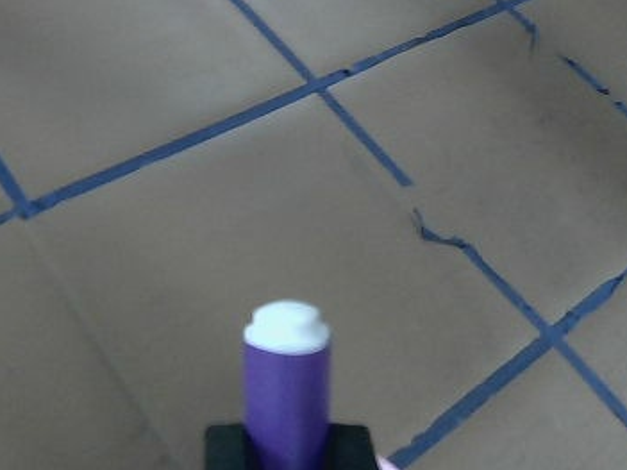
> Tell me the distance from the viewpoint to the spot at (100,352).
About 44.9 cm.
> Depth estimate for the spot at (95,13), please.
About 59.2 cm.
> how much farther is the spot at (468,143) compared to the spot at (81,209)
About 13.9 cm.
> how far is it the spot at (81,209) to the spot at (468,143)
About 29.8 cm.
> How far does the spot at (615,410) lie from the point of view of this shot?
About 53.7 cm.
